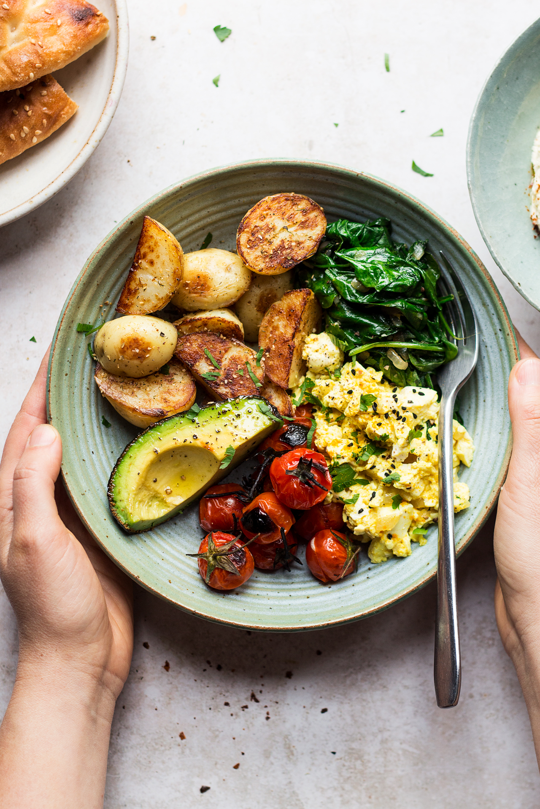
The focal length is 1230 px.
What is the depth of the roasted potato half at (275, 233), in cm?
57.6
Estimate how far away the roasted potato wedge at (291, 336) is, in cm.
58.3
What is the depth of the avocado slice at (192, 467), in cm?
56.9
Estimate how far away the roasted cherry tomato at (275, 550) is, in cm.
58.4
